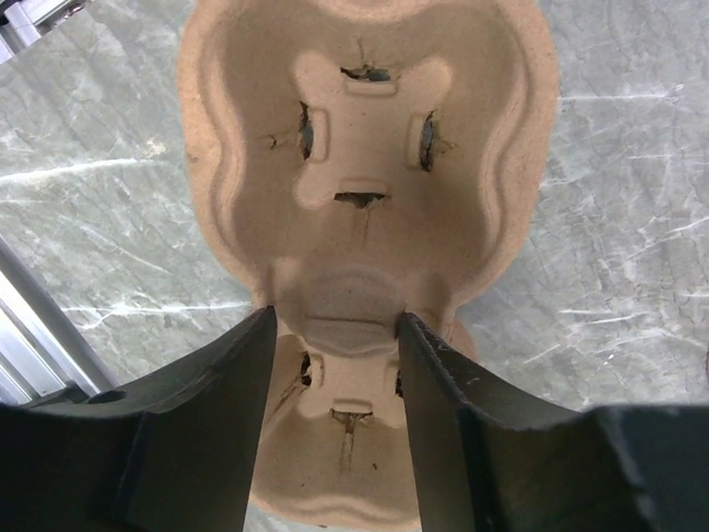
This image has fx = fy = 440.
the spot at (295, 124) camera range = 15.6cm
line length the spot at (273, 295) to the spot at (129, 142) = 11.4cm
the spot at (183, 449) distance from the spot at (295, 124) = 11.8cm
